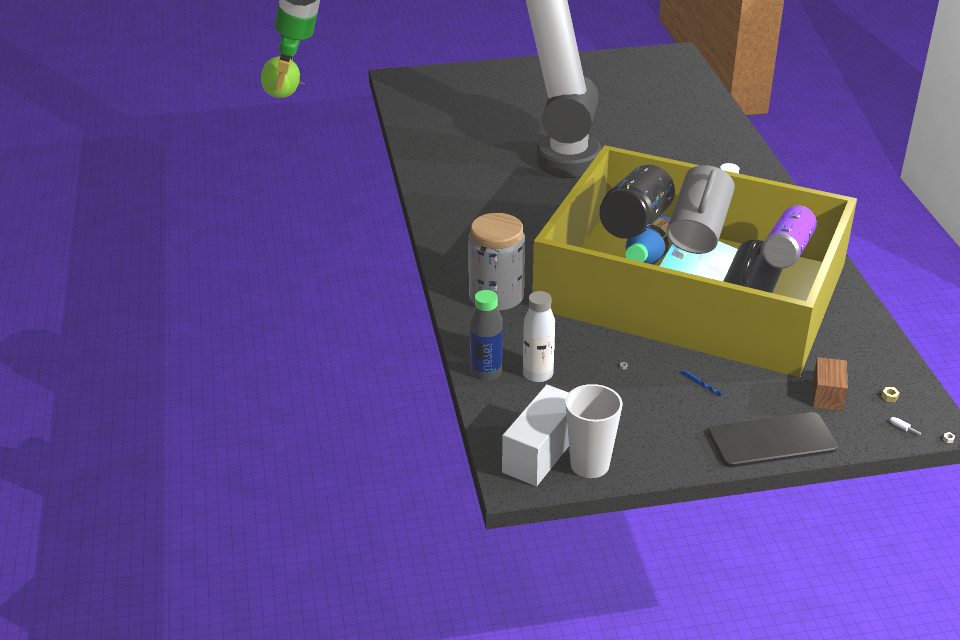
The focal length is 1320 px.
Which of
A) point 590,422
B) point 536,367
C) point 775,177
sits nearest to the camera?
point 590,422

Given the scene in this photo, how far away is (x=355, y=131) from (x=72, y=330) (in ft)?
3.60

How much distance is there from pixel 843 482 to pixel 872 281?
72.4cm

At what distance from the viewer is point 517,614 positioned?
2.36 m

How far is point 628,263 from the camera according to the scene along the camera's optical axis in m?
1.84

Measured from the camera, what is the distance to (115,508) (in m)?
2.58

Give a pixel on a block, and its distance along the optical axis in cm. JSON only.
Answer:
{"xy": [830, 384], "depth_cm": 175.2}

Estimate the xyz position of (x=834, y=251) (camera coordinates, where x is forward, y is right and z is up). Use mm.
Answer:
(1861, 500, 97)

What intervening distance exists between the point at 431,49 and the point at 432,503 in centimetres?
202.7

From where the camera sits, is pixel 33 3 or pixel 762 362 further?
pixel 33 3

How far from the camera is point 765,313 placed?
5.875 ft

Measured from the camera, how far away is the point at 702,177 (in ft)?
6.43

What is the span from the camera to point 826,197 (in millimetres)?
1980

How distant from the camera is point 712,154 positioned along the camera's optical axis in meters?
2.32

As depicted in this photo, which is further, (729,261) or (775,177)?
(775,177)

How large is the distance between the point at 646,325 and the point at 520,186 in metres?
0.45

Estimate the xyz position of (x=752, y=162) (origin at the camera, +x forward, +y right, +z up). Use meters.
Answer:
(2.295, 0.474, 0.274)

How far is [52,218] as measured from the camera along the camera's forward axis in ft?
11.20
